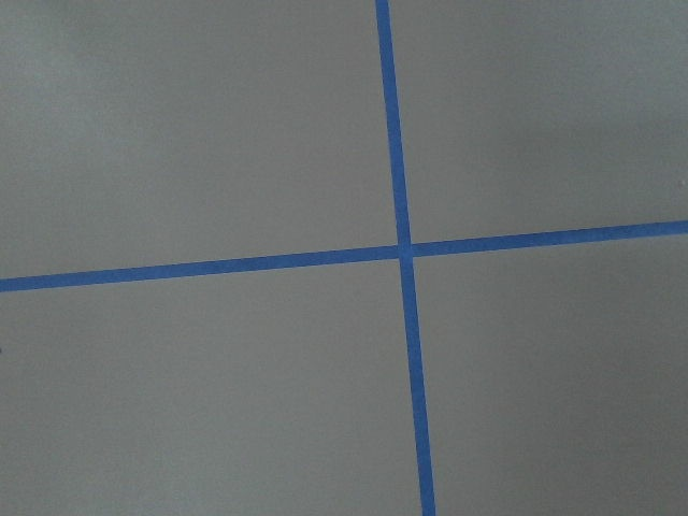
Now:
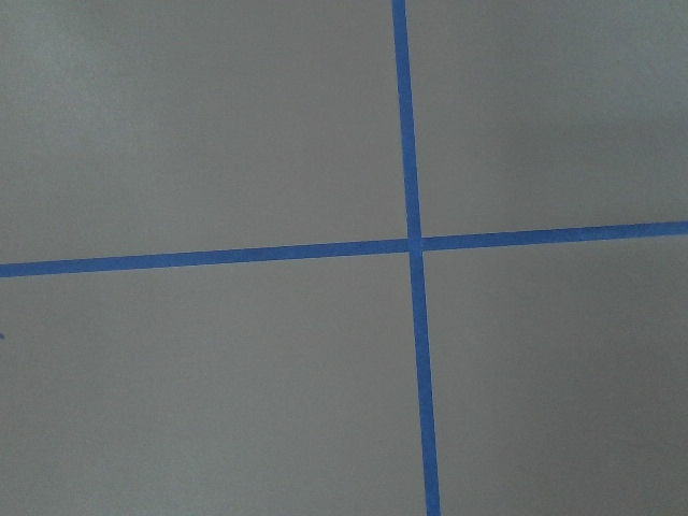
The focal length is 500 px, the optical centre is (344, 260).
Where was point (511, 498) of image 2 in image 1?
[505, 498]
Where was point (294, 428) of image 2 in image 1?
[289, 434]
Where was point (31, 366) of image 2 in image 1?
[29, 379]
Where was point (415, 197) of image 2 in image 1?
[404, 204]
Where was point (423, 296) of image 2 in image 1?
[414, 301]
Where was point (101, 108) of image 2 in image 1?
[92, 122]
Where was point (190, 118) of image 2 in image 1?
[180, 131]
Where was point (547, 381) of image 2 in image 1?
[538, 382]
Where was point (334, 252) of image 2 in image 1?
[326, 260]
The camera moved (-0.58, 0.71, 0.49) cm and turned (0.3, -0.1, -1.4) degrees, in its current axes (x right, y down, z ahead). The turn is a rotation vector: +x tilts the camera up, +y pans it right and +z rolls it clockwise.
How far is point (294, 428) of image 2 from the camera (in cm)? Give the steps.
Match in image 1: (289, 434)
Lens distortion: small
With the camera's turn undone = (289, 434) rotated by (-0.3, 0.1, 1.4) degrees = (286, 436)
Shift in x = 286 − 294 = -8 px, too small to triangulate
Depth ≈ 35.8 cm
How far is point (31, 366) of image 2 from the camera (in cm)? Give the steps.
Match in image 1: (29, 379)
Lens distortion: small
With the camera's turn undone = (29, 379) rotated by (-0.3, 0.1, 1.4) degrees = (27, 374)
Shift in y = 374 − 366 = 8 px, too small to triangulate
Depth ≈ 36.8 cm
